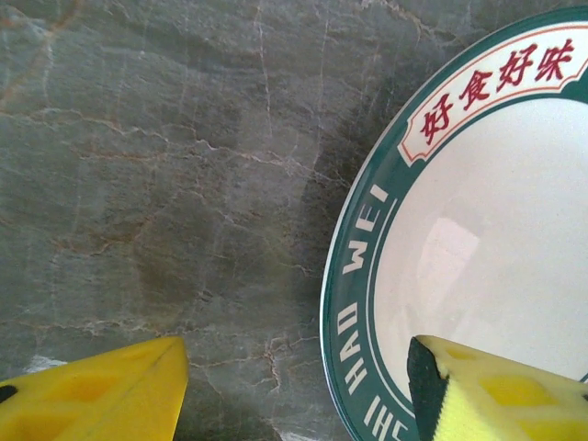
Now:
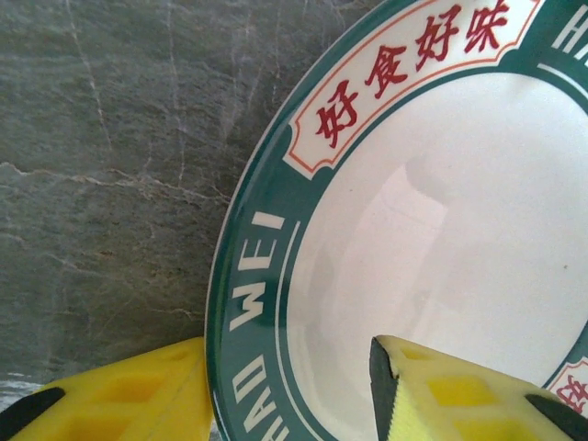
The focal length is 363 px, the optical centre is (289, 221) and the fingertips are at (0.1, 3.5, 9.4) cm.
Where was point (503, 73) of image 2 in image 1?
[563, 98]
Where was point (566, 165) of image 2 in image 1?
out of view
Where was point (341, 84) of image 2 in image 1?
[444, 96]
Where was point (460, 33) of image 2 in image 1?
[533, 65]
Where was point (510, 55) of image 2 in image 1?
[571, 85]
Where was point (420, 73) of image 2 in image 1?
[499, 94]
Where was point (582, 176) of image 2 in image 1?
out of view
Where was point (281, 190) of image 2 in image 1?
[390, 171]
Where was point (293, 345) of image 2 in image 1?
[377, 302]
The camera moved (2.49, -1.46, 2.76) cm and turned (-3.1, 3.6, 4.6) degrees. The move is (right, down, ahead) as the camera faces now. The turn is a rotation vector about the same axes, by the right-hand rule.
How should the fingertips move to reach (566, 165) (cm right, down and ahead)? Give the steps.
In image 1: out of view, so can't triangulate
Depth by eye ≈ 11.8 cm
Right of the camera = (x - centre x) × depth / focal length = (566 - 289) × 11.8 / 363 = 9.0 cm
Down from the camera = (y - centre y) × depth / focal length = (165 - 221) × 11.8 / 363 = -1.8 cm
Offset = (right, down, depth) - fingertips = (9.0, -1.8, 11.8) - (0.1, 3.5, 9.4) = (8.9, -5.3, 2.4) cm
Would closing now pinch that exact spot? no
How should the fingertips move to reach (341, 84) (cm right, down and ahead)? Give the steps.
In image 1: (444, 96)
Lens distortion: small
Corrected for the turn = (444, 96) rotated by (3.1, -3.6, -4.6) degrees = (409, 66)
Parallax in x = 409 - 341 = 68 px
Pixels from centre = 409 - 289 = 120 px
Depth = (focal length × move right - pixels from centre × move ahead) / parallax = (363 × 2.49 - 120 × 2.76) / 68 = (903.87 - 331.2) / 68 = 572.67 / 68 = 8.4 cm
Right of the camera = (x - centre x) × depth / focal length = (341 - 289) × 8.4 / 363 = 1.2 cm
Down from the camera = (y - centre y) × depth / focal length = (84 - 221) × 8.4 / 363 = -3.2 cm
Offset = (right, down, depth) - fingertips = (1.2, -3.2, 8.4) - (0.1, 3.5, 9.4) = (1.1, -6.7, -1.0) cm
Would closing now pinch that exact spot? no
